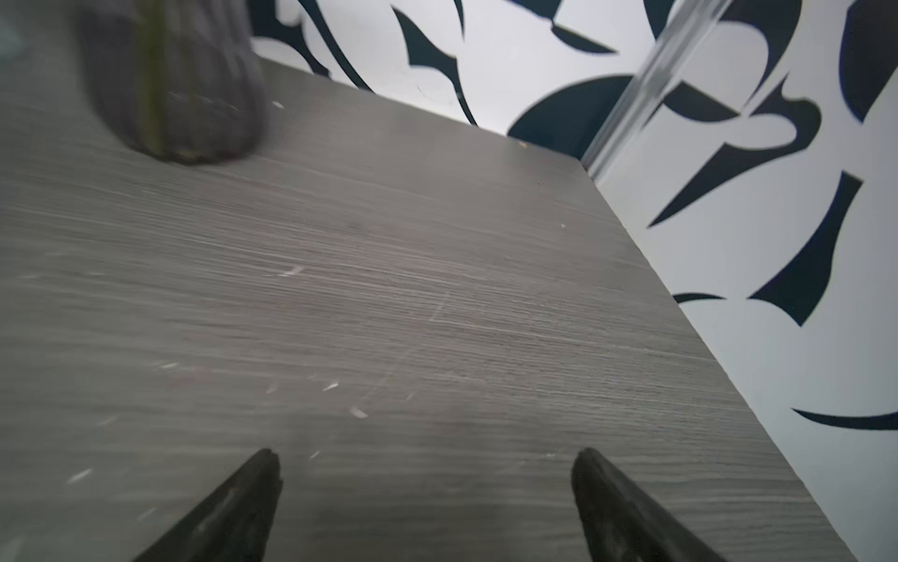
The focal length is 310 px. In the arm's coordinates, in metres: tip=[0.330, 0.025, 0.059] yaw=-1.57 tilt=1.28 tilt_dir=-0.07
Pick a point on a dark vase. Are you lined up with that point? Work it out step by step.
Dark vase: at (174, 82)
Where the gripper would land if lowered vertically: (400, 508)
Offset right in the picture ≈ -0.166 m
Offset up in the picture ≈ 0.187 m
Picture right, in the arm's axes = (cos(yaw), sin(yaw)) = (cos(-1.57), sin(-1.57)) = (0.001, -1.000)
Picture up, in the arm's axes = (-sin(yaw), cos(yaw)) = (1.000, 0.001)
Move = offset right × picture right + offset up × picture up = -0.166 × (0.001, -1.000) + 0.187 × (1.000, 0.001) = (0.187, 0.166) m
Goal = tip + move = (0.330, 0.025) + (0.187, 0.166) = (0.517, 0.191) m
Length of the move = √(0.187² + 0.166²) = 0.250 m
Lined up (within 0.02 m)? 0.250 ≥ 0.02, so no
